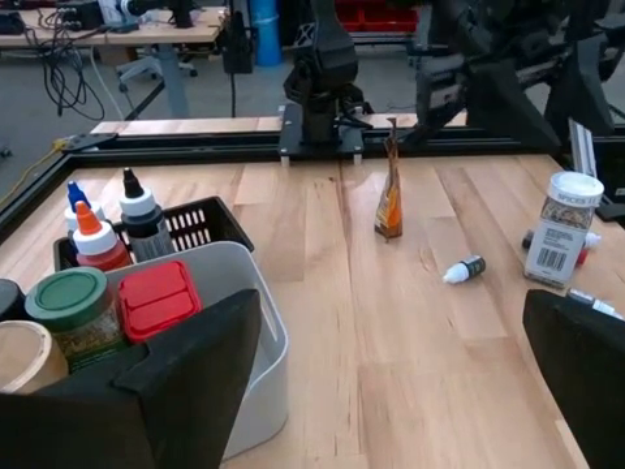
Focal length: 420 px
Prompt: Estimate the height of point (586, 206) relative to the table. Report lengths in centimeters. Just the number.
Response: 9.5

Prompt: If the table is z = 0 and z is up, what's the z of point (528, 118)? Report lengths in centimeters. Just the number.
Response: 17.4

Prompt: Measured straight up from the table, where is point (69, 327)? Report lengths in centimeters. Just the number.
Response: 9.8

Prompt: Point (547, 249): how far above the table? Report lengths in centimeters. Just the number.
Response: 4.2

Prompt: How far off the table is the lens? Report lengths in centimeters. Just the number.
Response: 28.4

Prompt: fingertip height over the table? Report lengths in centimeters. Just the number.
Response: 20.4

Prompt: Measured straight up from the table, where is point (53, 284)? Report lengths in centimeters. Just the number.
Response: 11.0

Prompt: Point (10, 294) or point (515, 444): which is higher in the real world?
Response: point (10, 294)

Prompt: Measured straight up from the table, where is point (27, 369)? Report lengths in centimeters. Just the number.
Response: 10.9

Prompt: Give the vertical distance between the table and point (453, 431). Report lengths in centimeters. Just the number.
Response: 0.0

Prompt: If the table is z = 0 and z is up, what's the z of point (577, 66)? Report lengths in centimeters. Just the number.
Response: 20.2

